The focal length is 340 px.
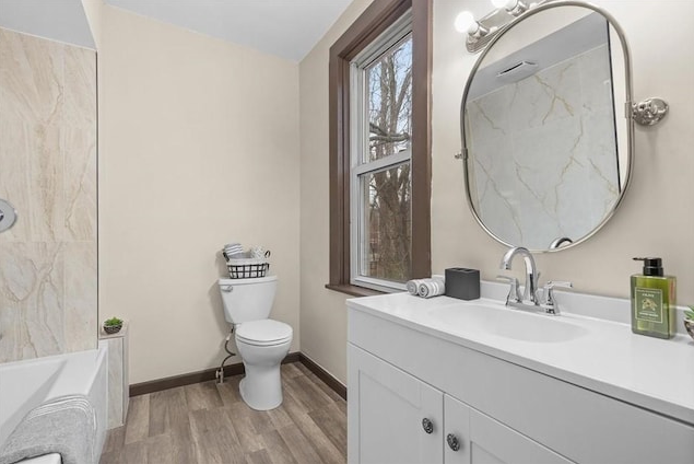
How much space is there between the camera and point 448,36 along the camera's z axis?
1426mm

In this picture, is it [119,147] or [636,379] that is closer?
[636,379]

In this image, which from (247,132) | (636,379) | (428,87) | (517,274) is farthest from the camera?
(247,132)

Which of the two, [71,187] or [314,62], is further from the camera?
[314,62]

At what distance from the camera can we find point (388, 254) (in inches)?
79.2

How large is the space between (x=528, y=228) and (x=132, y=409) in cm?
227

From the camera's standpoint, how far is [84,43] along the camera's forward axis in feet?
5.64

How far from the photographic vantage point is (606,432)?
1.86ft

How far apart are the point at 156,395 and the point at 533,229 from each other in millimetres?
2322

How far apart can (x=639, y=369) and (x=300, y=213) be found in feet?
7.66

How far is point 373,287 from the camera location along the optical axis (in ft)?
6.73

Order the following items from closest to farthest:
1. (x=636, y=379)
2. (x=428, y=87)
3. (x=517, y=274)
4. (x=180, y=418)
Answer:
(x=636, y=379) → (x=517, y=274) → (x=428, y=87) → (x=180, y=418)

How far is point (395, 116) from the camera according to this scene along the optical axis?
1.97 metres

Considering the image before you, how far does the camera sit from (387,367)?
1073 millimetres

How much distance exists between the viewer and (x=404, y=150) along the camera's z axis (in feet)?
6.05

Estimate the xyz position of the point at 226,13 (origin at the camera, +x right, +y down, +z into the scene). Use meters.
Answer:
(-0.76, -1.37, 2.15)

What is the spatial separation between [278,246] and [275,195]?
396 millimetres

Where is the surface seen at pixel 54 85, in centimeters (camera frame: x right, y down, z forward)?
(-145, -72, 170)

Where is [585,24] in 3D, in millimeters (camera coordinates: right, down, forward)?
(694, -604, 998)

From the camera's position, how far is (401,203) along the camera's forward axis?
190 centimetres

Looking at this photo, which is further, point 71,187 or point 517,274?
point 71,187

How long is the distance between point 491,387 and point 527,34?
111 centimetres

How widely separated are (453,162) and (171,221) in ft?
5.99
